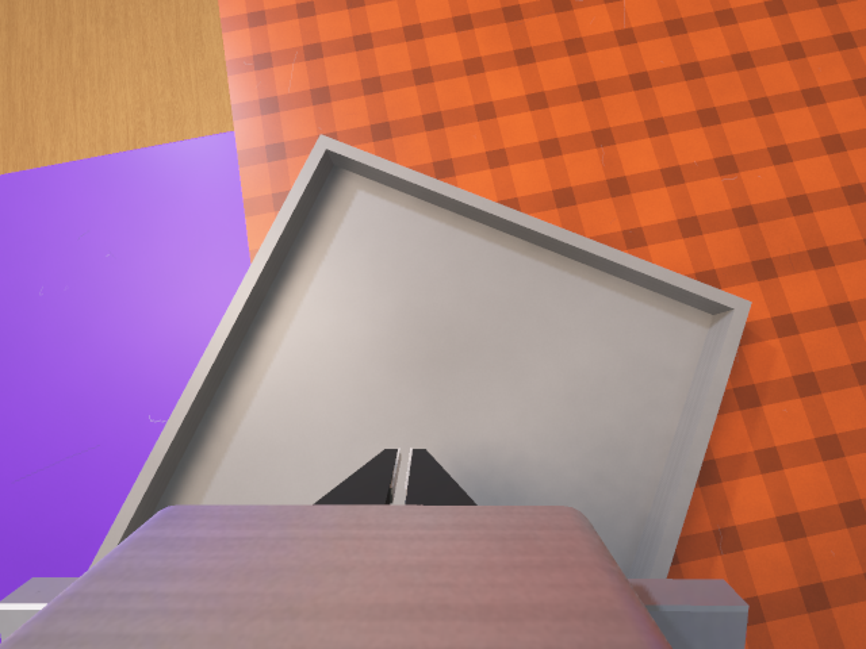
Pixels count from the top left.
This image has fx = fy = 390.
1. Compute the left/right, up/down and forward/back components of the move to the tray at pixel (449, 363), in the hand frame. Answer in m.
Relative to the gripper's fingertips, the tray is positioned 0.016 metres right, 0.021 metres up and 0.041 metres forward.
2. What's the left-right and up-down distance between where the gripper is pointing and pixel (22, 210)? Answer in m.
Aiming the tool tip at pixel (22, 210) without moving forward requires 0.182 metres left and 0.087 metres up.
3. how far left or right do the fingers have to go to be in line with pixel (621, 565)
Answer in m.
Measured sideways from the fingers, the position of pixel (621, 565) is 0.080 metres right.
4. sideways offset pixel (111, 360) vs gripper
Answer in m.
In the left-right direction, pixel (111, 360) is displaced from the claw by 0.130 metres left.
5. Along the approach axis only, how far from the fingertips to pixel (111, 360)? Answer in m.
In the pointing direction, the distance still to close between the jaws and pixel (111, 360) is 0.047 metres.
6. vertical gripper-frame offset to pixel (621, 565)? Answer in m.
According to the wrist camera, pixel (621, 565) sits relative to the claw's center line at 0.052 metres down.
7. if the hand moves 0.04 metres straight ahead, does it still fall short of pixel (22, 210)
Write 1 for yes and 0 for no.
1
